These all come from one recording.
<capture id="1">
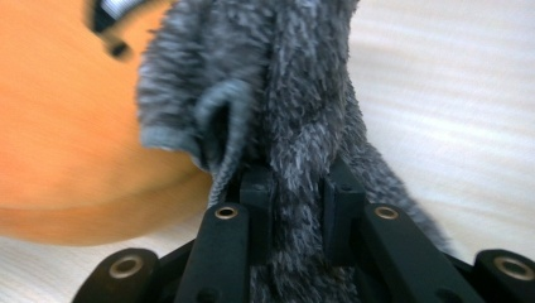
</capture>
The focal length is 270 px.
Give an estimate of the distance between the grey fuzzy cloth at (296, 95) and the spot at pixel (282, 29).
It comes to 1.9 cm.

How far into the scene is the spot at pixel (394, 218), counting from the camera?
Roughly 6.8 cm from the viewpoint.

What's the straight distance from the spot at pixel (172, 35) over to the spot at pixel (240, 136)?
~3.5 cm

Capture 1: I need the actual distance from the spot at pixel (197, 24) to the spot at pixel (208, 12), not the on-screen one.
About 0.5 cm.

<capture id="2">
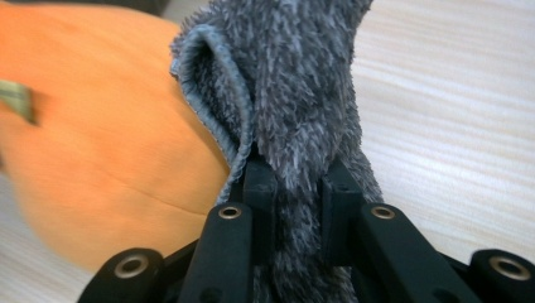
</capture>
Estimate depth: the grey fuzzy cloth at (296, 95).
Around 7.9 cm.

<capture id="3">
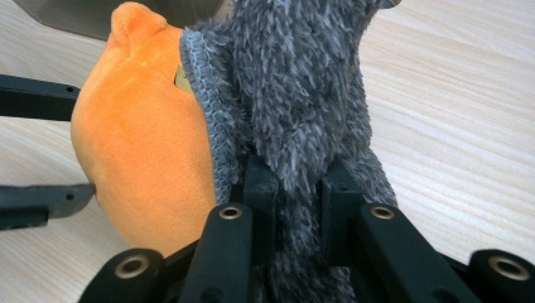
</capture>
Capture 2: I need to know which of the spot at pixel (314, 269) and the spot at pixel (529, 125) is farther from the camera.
The spot at pixel (529, 125) is more distant.

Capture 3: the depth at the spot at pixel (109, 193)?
The depth is 12.4 cm.

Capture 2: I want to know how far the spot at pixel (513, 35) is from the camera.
I'd estimate 22.3 cm.

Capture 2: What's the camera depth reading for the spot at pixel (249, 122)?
It's roughly 8.7 cm from the lens.

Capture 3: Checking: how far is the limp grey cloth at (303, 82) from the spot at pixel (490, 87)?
About 25.4 cm, straight-line.

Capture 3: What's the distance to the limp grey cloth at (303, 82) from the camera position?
Approximately 7.8 cm.

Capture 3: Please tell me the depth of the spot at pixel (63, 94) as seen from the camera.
I'd estimate 13.8 cm.

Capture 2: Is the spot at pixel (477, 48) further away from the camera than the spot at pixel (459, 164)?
Yes

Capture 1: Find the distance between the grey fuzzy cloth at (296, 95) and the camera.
Estimated at 8.0 cm.

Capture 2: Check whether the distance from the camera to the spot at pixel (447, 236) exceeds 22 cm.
No

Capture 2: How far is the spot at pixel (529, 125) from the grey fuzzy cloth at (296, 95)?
20.4 cm or so.

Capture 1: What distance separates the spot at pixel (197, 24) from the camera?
Depth: 7.9 cm.

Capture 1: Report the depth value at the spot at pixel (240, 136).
I'd say 8.5 cm.

